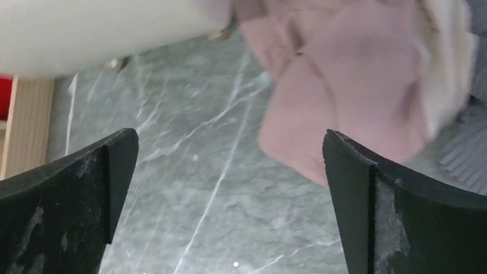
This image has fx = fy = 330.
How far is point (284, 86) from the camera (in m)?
0.286
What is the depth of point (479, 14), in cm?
25.9
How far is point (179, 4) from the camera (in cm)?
20.2
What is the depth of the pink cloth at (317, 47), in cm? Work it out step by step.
Physical span ≈ 14.6 cm
Opposite edges: (258, 58), (420, 30)
Span in the image = √((420 − 258)² + (58 − 30)²) = 164 px
Depth = focal length × physical span ÷ span in the image = 330 × 14.6 ÷ 164 = 29.4 cm
